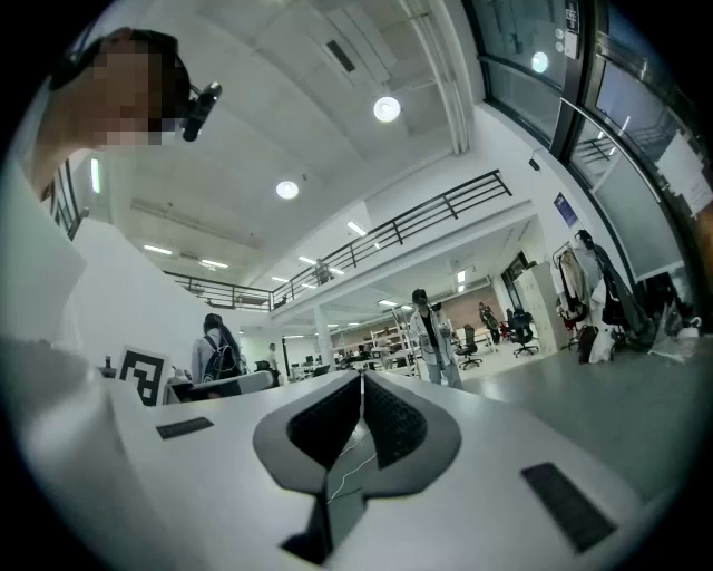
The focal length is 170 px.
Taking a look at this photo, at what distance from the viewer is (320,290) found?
4.571m

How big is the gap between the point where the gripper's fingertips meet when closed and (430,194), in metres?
4.520

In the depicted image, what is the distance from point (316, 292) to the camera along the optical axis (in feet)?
15.203

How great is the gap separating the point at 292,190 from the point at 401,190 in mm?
2881

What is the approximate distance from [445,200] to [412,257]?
1582 mm

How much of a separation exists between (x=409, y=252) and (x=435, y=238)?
59.4 centimetres

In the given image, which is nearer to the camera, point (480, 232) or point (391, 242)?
point (480, 232)

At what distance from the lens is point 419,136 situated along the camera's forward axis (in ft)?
11.814

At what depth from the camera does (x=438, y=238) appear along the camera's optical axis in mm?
3078

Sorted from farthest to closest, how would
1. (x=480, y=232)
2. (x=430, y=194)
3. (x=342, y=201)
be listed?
(x=342, y=201) > (x=430, y=194) > (x=480, y=232)

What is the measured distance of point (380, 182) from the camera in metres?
4.191

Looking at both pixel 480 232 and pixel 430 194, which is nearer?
pixel 480 232

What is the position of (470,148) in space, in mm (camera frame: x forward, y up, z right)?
(3101, 3599, 2785)

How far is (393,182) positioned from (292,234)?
4.015 meters

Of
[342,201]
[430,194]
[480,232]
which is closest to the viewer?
[480,232]

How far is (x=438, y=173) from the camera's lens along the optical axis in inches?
139.68

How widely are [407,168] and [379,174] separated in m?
0.821

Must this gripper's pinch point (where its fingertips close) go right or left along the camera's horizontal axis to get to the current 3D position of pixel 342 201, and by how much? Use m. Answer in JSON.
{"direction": "left", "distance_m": 0.579}

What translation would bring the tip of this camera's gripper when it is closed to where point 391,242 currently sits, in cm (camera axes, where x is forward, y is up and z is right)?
(382.2, 118.3, 72.6)

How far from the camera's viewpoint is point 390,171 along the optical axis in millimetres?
4058

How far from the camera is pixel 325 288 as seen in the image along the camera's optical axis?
14.674ft

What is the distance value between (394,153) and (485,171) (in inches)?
97.45

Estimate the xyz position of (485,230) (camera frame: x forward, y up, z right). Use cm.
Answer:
(266.5, 111.9, 232.6)

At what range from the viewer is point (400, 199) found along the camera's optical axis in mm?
4022

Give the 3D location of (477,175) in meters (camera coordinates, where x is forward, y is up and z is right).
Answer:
(2.987, 2.625, 2.662)
